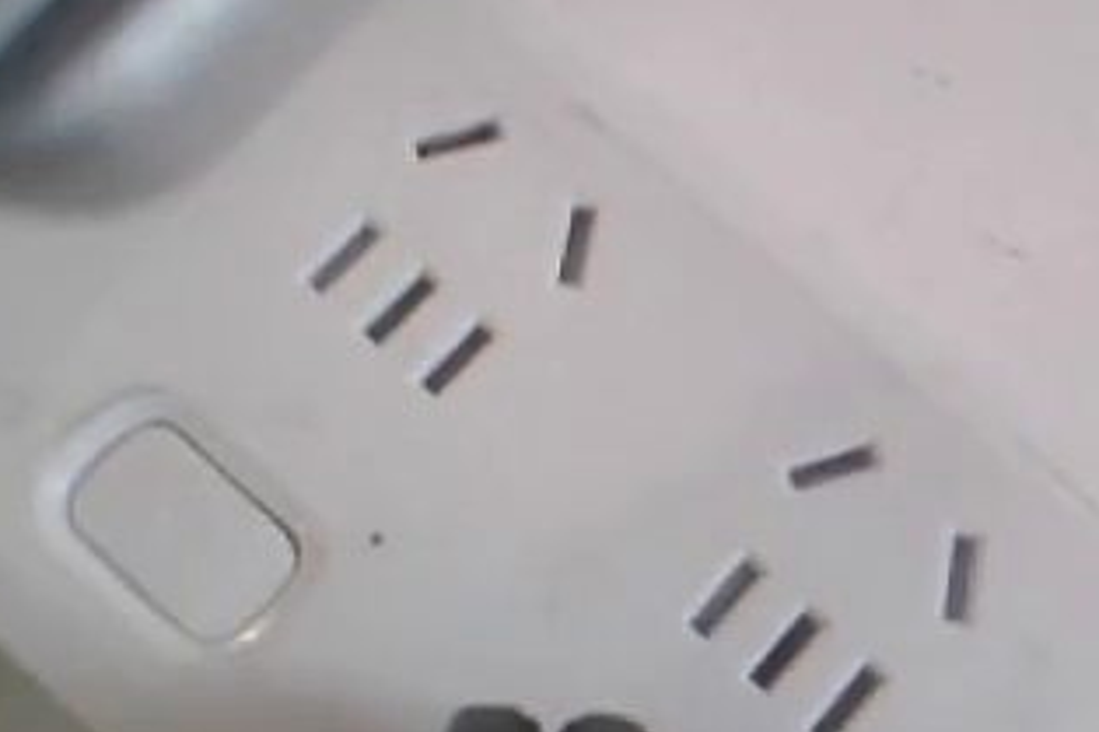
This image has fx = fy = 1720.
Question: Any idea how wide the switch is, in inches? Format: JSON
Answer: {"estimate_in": 0.4}

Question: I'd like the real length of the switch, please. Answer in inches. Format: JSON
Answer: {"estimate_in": 0.7}

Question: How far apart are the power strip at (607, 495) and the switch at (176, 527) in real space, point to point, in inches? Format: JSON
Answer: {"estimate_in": 1.4}

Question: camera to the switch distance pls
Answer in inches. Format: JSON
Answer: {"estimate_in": 5.5}

